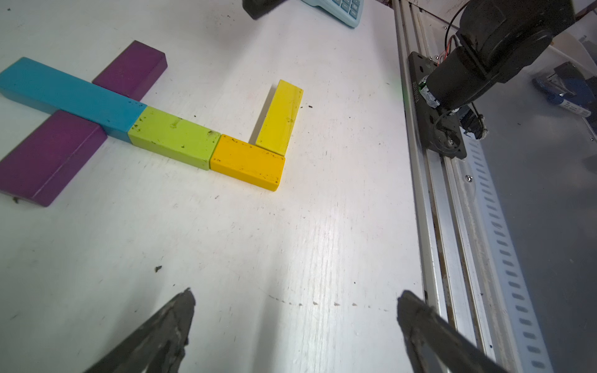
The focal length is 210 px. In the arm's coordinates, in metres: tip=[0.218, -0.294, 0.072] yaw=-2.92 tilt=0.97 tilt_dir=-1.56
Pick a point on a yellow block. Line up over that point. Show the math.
Yellow block: at (239, 159)
Where the gripper would land: (268, 300)
Gap right in the picture ≈ -0.033 m
Gap up in the picture ≈ 0.099 m
Picture right, in the arm's axes = (cos(yaw), sin(yaw)) = (cos(-2.92), sin(-2.92)) = (-0.976, -0.220)
Picture up, in the arm's axes = (-sin(yaw), cos(yaw)) = (0.220, -0.976)
Move = gap right × picture right + gap up × picture up = -0.033 × (-0.976, -0.220) + 0.099 × (0.220, -0.976) = (0.054, -0.089) m
Target = tip + move = (0.218, -0.294) + (0.054, -0.089) = (0.272, -0.383) m
Length of the move = √(0.054² + (-0.089)²) = 0.104 m
Lined up before the move (within 0.02 m)? 0.104 ≥ 0.02, so no
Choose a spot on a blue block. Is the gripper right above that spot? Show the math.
Blue block: at (59, 91)
Where the gripper would land: (268, 300)
Gap right in the picture ≈ -0.167 m
Gap up in the picture ≈ 0.130 m
Picture right, in the arm's axes = (cos(yaw), sin(yaw)) = (cos(-2.92), sin(-2.92)) = (-0.976, -0.220)
Picture up, in the arm's axes = (-sin(yaw), cos(yaw)) = (0.220, -0.976)
Move = gap right × picture right + gap up × picture up = -0.167 × (-0.976, -0.220) + 0.130 × (0.220, -0.976) = (0.192, -0.090) m
Target = tip + move = (0.218, -0.294) + (0.192, -0.090) = (0.410, -0.384) m
Length of the move = √(0.192² + (-0.090)²) = 0.212 m
Lined up (within 0.02 m)? 0.212 ≥ 0.02, so no
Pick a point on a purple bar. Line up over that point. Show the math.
Purple bar: at (133, 71)
Where the gripper would land: (268, 300)
Gap right in the picture ≈ -0.130 m
Gap up in the picture ≈ 0.166 m
Picture right, in the arm's axes = (cos(yaw), sin(yaw)) = (cos(-2.92), sin(-2.92)) = (-0.976, -0.220)
Picture up, in the arm's axes = (-sin(yaw), cos(yaw)) = (0.220, -0.976)
Move = gap right × picture right + gap up × picture up = -0.130 × (-0.976, -0.220) + 0.166 × (0.220, -0.976) = (0.163, -0.133) m
Target = tip + move = (0.218, -0.294) + (0.163, -0.133) = (0.381, -0.427) m
Length of the move = √(0.163² + (-0.133)²) = 0.210 m
Lined up before the move (within 0.02 m)? 0.210 ≥ 0.02, so no
